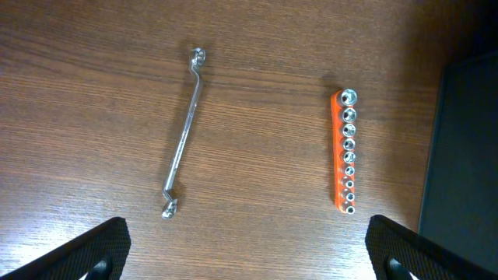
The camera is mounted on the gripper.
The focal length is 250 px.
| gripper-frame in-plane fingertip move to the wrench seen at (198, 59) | left 5 centimeters, up 4 centimeters |
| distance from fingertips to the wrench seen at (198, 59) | 19 centimeters |
